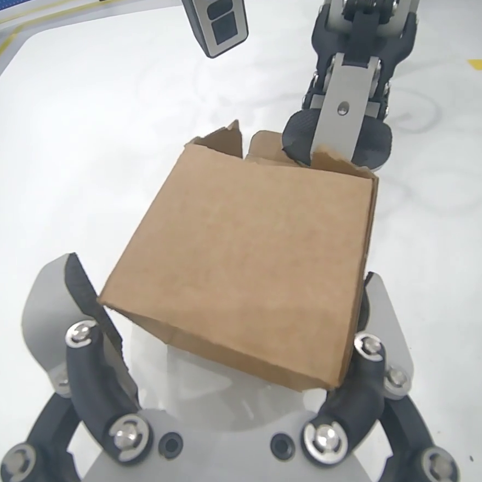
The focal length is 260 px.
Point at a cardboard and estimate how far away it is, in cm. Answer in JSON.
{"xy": [241, 265], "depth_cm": 8.5}
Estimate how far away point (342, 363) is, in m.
0.073
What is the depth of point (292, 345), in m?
0.074
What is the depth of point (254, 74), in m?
0.280
